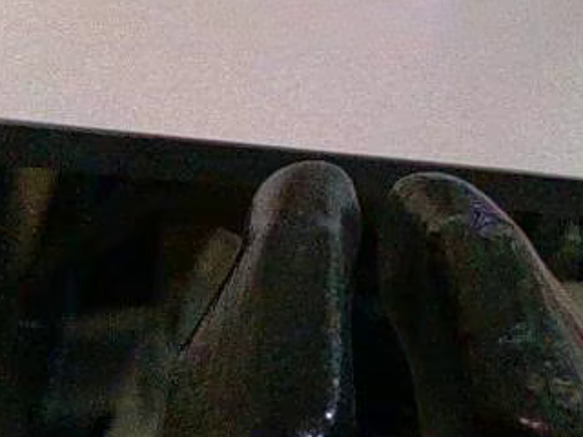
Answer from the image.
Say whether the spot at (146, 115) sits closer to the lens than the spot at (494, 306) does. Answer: no
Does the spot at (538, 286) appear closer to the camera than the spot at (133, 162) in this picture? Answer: yes
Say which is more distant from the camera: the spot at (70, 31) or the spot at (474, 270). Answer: Depth comparison of the spot at (70, 31) and the spot at (474, 270): the farther is the spot at (70, 31).
